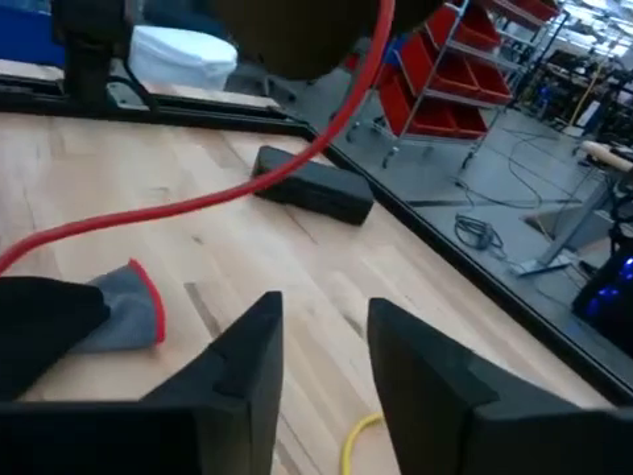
**Question:** whats closer to the camera the surface at 327,107 or the surface at 418,257
**Answer:** the surface at 418,257

**Question:** Checking: how far is the surface at 86,156 from my camera right now? Give it in cm.
**Answer:** 47.0 cm

**Question:** is the surface at 247,152 further away than 34 cm from cam
**Answer:** yes

**Question:** Please determine whether the surface at 571,60 is closer to the camera than the surface at 183,133.
**Answer:** no

**Question:** Say the depth of the surface at 28,31. Give it in cm.
**Answer:** 151.8 cm

**Question:** What's the distance between the surface at 571,60 and the surface at 86,156? Give it in cm.
**Answer:** 565.8 cm

